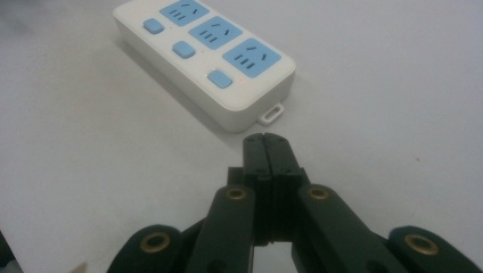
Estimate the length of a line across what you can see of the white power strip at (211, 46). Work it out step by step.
Physical size ≈ 7.3 cm
Edge pixels: (177, 85), (233, 22)
Apparent size = √((233 - 177)² + (85 - 22)²) = 84 px
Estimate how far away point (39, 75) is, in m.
0.22
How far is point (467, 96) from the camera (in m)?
0.21
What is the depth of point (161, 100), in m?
0.20
